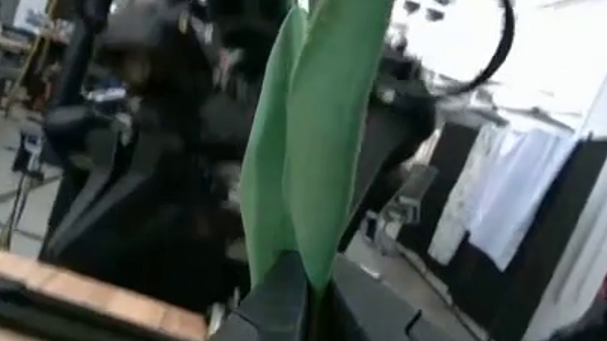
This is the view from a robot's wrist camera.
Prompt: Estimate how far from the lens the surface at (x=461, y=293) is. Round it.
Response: 4.42 metres.

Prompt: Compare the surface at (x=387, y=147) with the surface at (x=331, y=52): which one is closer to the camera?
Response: The surface at (x=331, y=52).

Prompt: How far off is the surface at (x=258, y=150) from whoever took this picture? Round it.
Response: 0.11 metres.

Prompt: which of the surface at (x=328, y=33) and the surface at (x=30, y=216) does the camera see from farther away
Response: The surface at (x=30, y=216).

